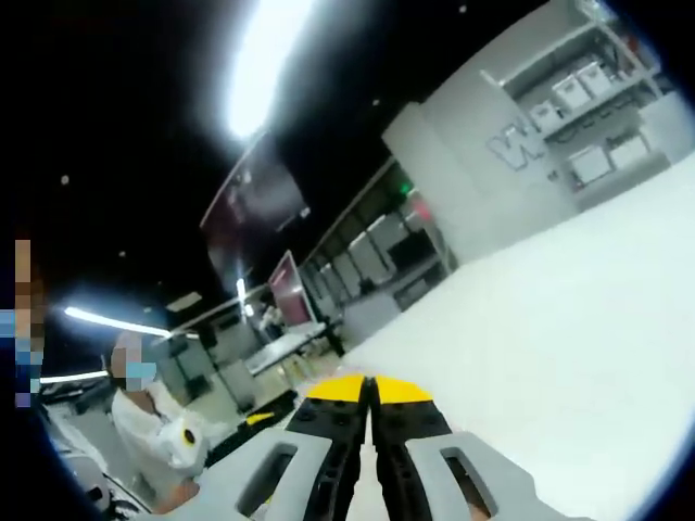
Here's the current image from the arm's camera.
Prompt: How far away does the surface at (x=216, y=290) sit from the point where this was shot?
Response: 433.0 cm

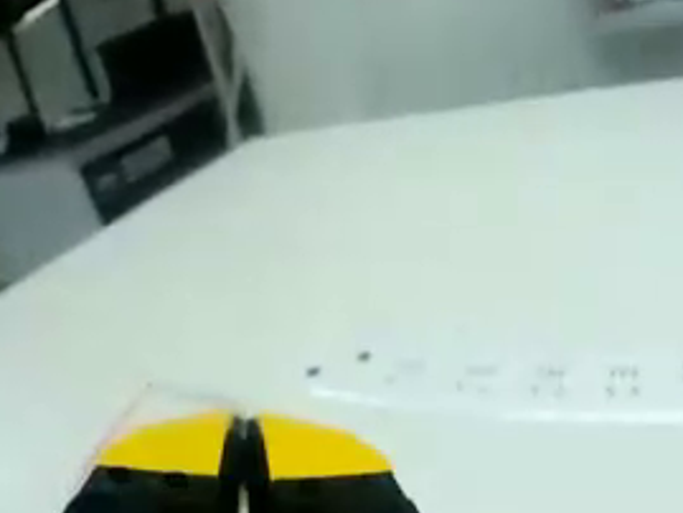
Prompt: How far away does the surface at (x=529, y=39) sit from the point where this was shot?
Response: 228.4 cm

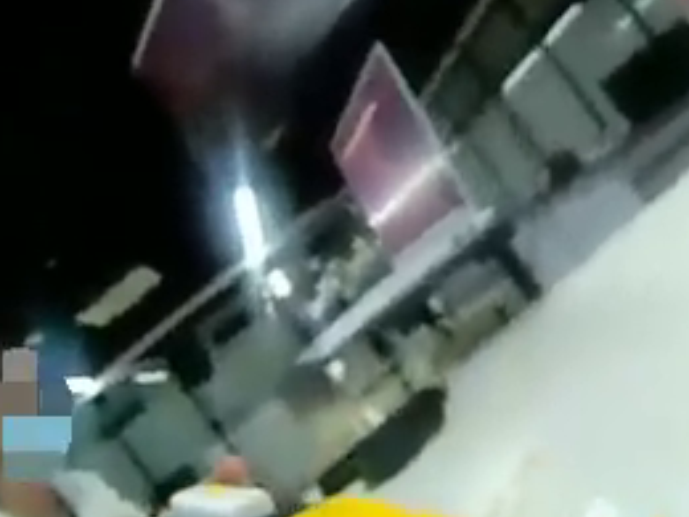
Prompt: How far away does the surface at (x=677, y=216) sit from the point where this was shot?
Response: 57.3 cm

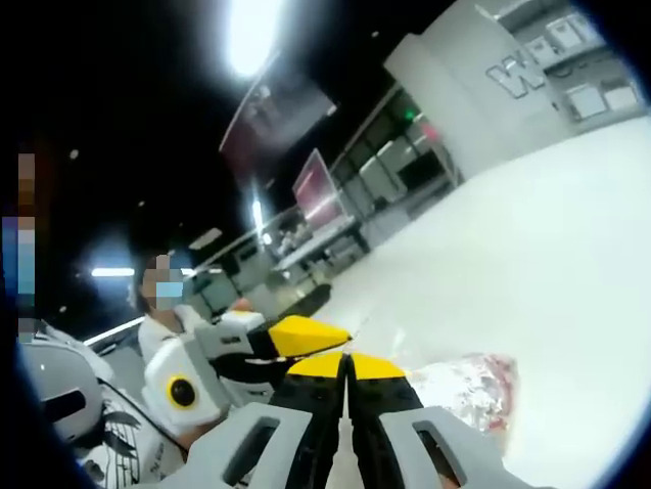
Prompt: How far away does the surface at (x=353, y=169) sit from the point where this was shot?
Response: 471.1 cm

